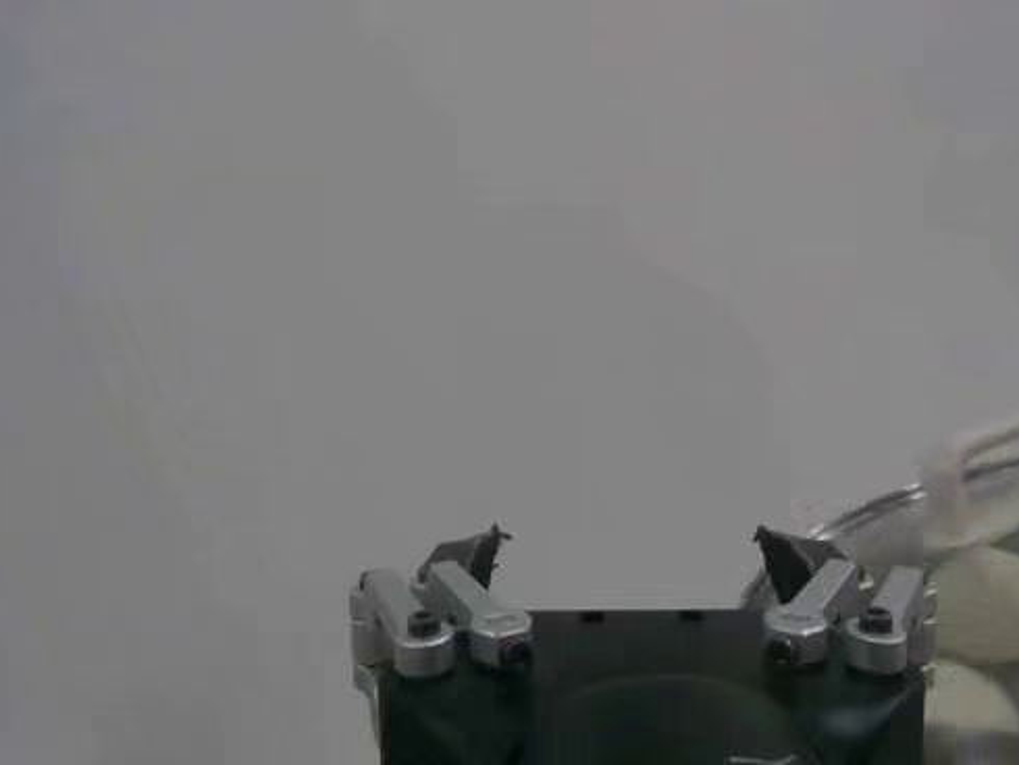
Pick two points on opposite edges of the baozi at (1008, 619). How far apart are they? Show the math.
Real size ≈ 5.6 cm
Edge pixels: (1002, 552), (1013, 661)
Size in pixels = √((1013 - 1002)² + (661 - 552)²) = 110 px
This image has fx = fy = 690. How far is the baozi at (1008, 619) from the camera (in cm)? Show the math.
Depth = focal length · real size / size in pixels = 690 · 5.6 / 110 = 35.1 cm
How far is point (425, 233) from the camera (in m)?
0.597
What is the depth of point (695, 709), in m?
0.133
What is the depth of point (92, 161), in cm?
58.2
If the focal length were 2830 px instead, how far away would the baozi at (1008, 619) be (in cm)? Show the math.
Depth = focal length · real size / size in pixels = 2830 · 5.6 / 110 = 144.1 cm
